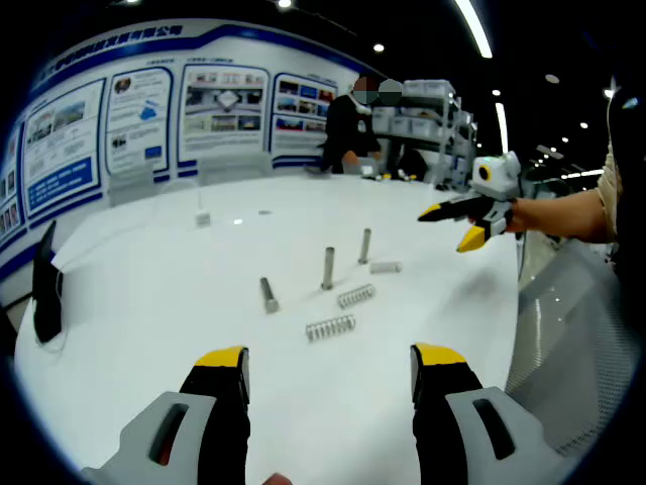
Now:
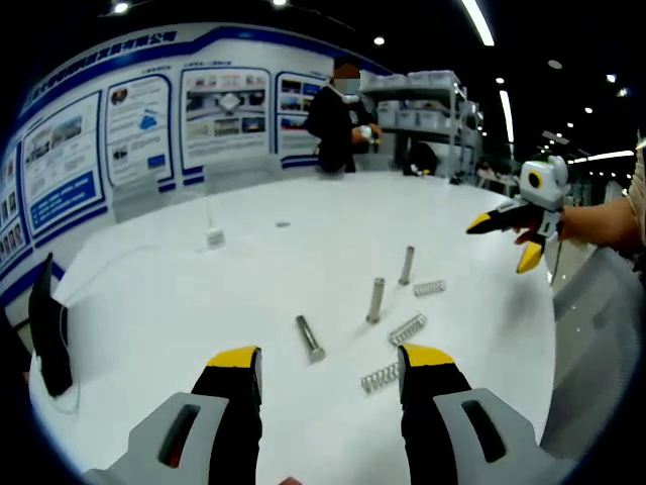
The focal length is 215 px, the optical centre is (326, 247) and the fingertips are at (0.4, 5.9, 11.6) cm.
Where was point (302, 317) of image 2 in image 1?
[265, 279]
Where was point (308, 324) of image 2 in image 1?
[269, 284]
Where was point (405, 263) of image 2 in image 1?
[363, 243]
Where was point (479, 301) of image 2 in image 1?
[433, 281]
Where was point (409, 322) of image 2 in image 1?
[358, 290]
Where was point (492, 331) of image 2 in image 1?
[441, 306]
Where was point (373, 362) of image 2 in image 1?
[320, 316]
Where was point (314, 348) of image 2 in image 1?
[270, 299]
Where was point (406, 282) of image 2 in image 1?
[364, 261]
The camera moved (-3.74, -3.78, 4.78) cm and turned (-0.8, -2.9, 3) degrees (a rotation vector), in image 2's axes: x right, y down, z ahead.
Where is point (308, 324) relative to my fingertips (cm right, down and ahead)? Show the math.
Match in image 1: (269, 284)
Lens distortion: small
With the camera's turn undone = (269, 284) rotated by (0.8, 2.9, -3) degrees = (283, 283)
Shift in y = 283 - 324 = -41 px
Pixels from centre = 283 - 247 = 36 px
Depth = (focal length · move down - pixels from centre · move ahead) / shift = (215 · (-3.78) - 36 · 4.78) / (-41) = (-812.7 - 172.08) / (-41) = -984.78 / (-41) = 24.0 cm
Right of the camera ≈ -2.1 cm
Down from the camera ≈ 9.0 cm
Offset = (right, down, depth) - fingertips = (-2.1, 9.0, 24.0) - (0.4, 5.9, 11.6) = (-2.5, 3.1, 12.4) cm
Would closing now pinch that exact spot? no
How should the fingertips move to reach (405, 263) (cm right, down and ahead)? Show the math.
Match in image 1: (363, 243)
Lens distortion: too large to triangulate
Depth by eye ≈ 29.0 cm
Right of the camera ≈ 11.2 cm
Down from the camera ≈ 2.2 cm
Offset = (right, down, depth) - fingertips = (11.2, 2.2, 29.0) - (0.4, 5.9, 11.6) = (10.8, -3.7, 17.4) cm
Would closing now pinch that exact spot? no
